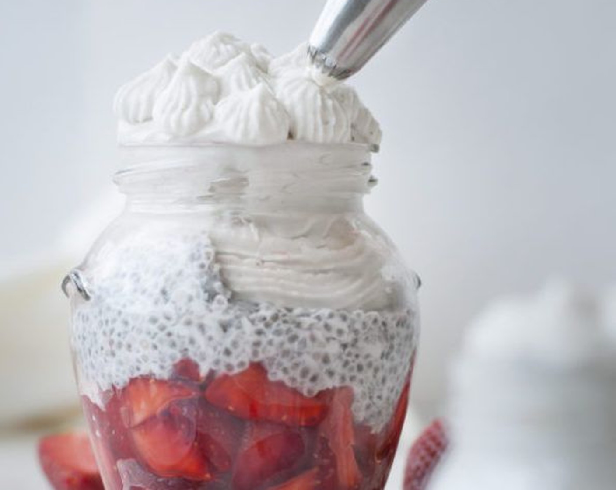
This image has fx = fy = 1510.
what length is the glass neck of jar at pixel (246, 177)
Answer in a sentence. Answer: The true length of the glass neck of jar at pixel (246, 177), not its pixel size, is 2.4 in.
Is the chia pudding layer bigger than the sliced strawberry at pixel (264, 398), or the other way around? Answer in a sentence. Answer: Comparing the chia pudding layer with the sliced strawberry at pixel (264, 398) by longest dimension, the larger is the chia pudding layer.
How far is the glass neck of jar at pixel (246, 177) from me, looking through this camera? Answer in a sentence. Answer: The camera sees the glass neck of jar at pixel (246, 177) at a depth of 13.9 in.
